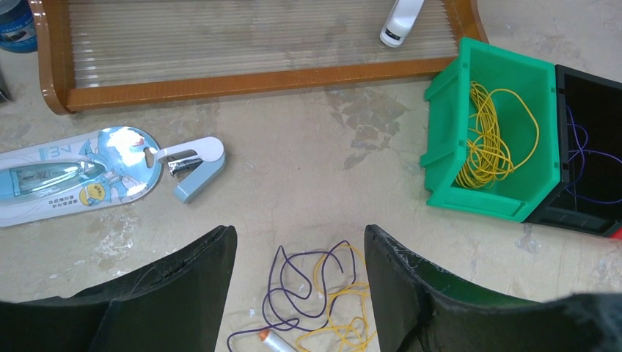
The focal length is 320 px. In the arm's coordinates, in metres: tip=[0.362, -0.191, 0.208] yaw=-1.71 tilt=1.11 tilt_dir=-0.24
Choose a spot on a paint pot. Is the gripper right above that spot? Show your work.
Paint pot: pixel (18, 34)
Where the gripper would land: (271, 250)
Offset right in the picture ≈ -0.252 m
Offset up in the picture ≈ 0.197 m
Picture right, in the arm's axes = (cos(yaw), sin(yaw)) = (cos(-1.71), sin(-1.71)) = (-0.139, -0.990)
Picture up, in the arm's axes = (-sin(yaw), cos(yaw)) = (0.990, -0.139)
Move = offset right * picture right + offset up * picture up = -0.252 * (-0.139, -0.990) + 0.197 * (0.990, -0.139) = (0.230, 0.222) m
Goal = tip + move = (0.362, -0.191) + (0.230, 0.222) = (0.592, 0.031) m
Length of the move = sqrt(0.230^2 + 0.222^2) = 0.320 m
Lined up (within 0.02 m)? 0.320 >= 0.02, so no
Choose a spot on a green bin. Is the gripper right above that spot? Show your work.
Green bin: pixel (488, 65)
Where the gripper would land: (271, 250)
Offset right in the picture ≈ 0.236 m
Offset up in the picture ≈ 0.209 m
Picture right, in the arm's axes = (cos(yaw), sin(yaw)) = (cos(-1.71), sin(-1.71)) = (-0.139, -0.990)
Picture up, in the arm's axes = (-sin(yaw), cos(yaw)) = (0.990, -0.139)
Move = offset right * picture right + offset up * picture up = 0.236 * (-0.139, -0.990) + 0.209 * (0.990, -0.139) = (0.174, -0.263) m
Goal = tip + move = (0.362, -0.191) + (0.174, -0.263) = (0.536, -0.454) m
Length of the move = sqrt(0.174^2 + (-0.263)^2) = 0.315 m
Lined up (within 0.02 m)? 0.315 >= 0.02, so no
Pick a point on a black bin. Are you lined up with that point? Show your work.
Black bin: pixel (588, 93)
Where the gripper would land: (271, 250)
Offset right in the picture ≈ 0.375 m
Offset up in the picture ≈ 0.190 m
Picture right, in the arm's axes = (cos(yaw), sin(yaw)) = (cos(-1.71), sin(-1.71)) = (-0.139, -0.990)
Picture up, in the arm's axes = (-sin(yaw), cos(yaw)) = (0.990, -0.139)
Move = offset right * picture right + offset up * picture up = 0.375 * (-0.139, -0.990) + 0.190 * (0.990, -0.139) = (0.136, -0.398) m
Goal = tip + move = (0.362, -0.191) + (0.136, -0.398) = (0.498, -0.589) m
Length of the move = sqrt(0.136^2 + (-0.398)^2) = 0.421 m
Lined up (within 0.02 m)? 0.421 >= 0.02, so no
